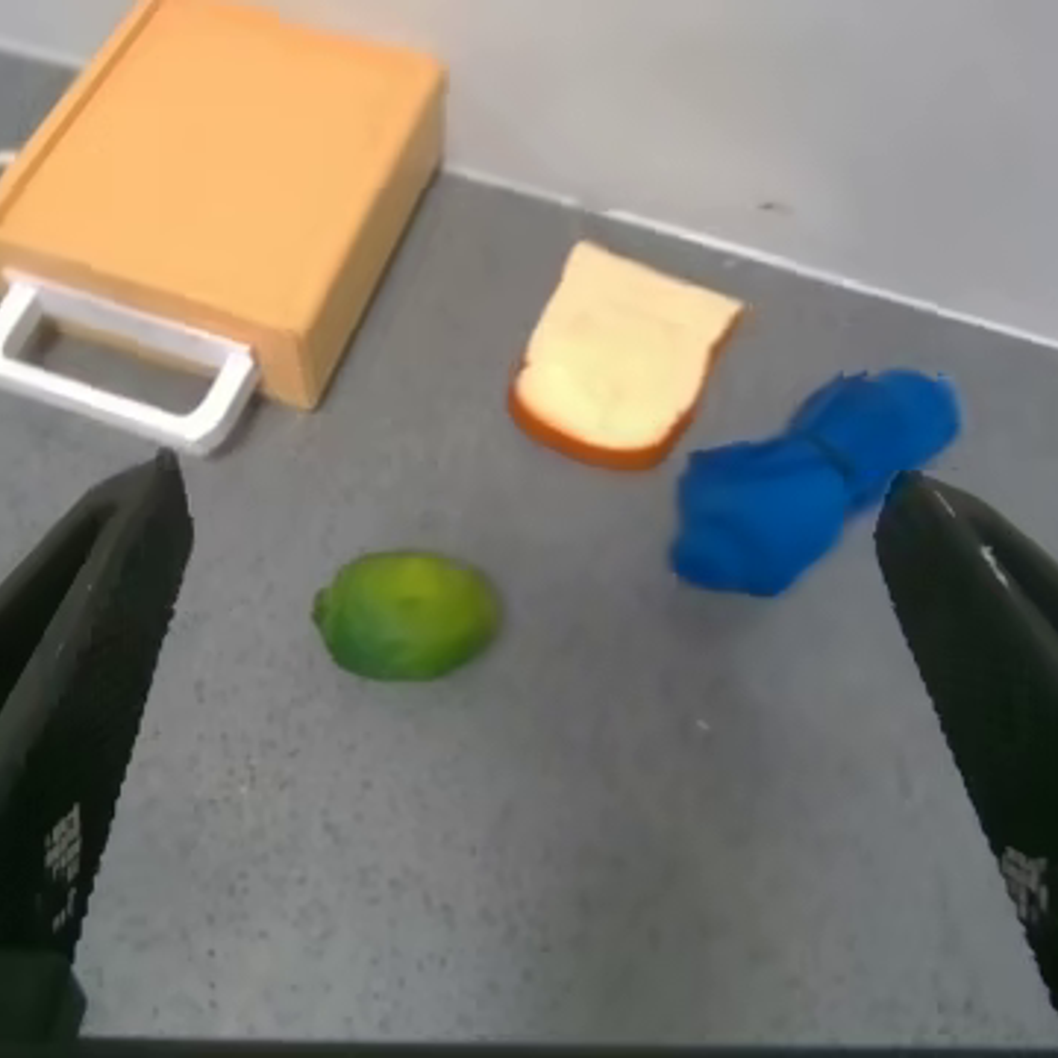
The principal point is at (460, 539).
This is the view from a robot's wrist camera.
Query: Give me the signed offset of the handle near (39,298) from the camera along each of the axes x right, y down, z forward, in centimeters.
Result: -23.2, -13.3, 52.4
